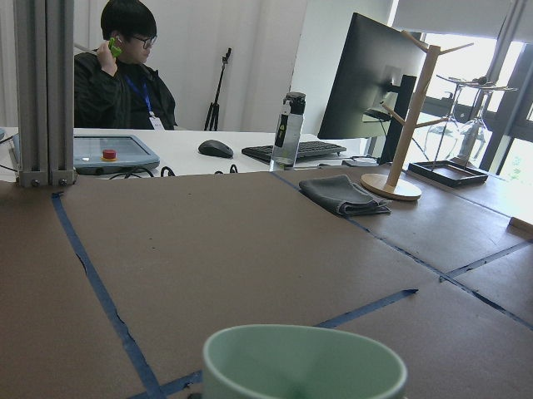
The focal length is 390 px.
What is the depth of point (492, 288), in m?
0.503
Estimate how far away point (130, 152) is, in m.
0.970
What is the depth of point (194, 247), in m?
0.463
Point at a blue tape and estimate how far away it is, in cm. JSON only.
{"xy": [146, 376], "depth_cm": 28.0}
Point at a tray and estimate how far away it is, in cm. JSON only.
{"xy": [450, 174], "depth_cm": 102.5}
